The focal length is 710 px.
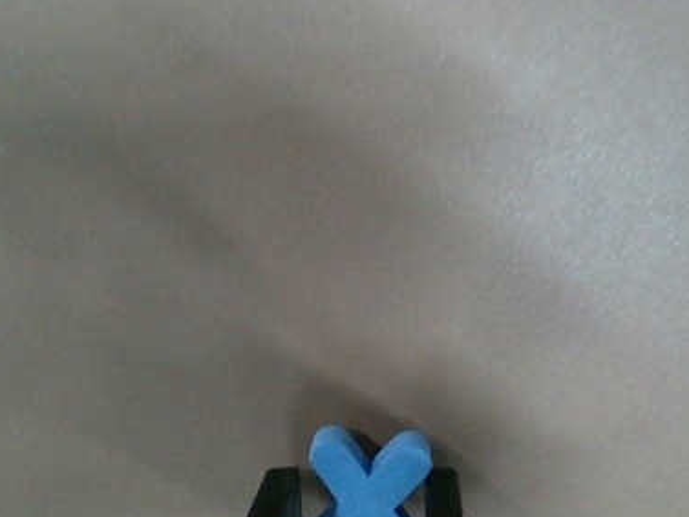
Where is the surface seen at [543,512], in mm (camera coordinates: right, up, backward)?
(45, -58, -157)

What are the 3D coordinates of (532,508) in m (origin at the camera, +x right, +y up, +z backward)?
(0.043, -0.057, -0.157)

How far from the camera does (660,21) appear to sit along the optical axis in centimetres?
13.7

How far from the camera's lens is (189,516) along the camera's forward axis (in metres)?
0.16

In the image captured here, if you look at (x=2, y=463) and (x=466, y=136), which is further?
(x=2, y=463)

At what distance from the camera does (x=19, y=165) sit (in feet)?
0.50

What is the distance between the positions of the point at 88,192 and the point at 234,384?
0.166 feet

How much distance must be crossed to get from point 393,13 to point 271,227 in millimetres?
50

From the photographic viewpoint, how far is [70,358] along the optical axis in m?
0.16

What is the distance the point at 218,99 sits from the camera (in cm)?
14.6

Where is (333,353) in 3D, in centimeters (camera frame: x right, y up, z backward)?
(-0.2, -2.0, -15.4)

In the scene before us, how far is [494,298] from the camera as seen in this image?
0.489 ft

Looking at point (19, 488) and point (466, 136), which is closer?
point (466, 136)

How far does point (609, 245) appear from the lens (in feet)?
0.48

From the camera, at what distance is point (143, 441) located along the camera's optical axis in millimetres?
161

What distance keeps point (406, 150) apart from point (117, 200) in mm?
61

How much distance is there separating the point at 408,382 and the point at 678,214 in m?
0.07

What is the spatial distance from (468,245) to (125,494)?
0.10 metres

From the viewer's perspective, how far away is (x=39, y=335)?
158 millimetres

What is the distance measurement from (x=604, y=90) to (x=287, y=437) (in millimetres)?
100
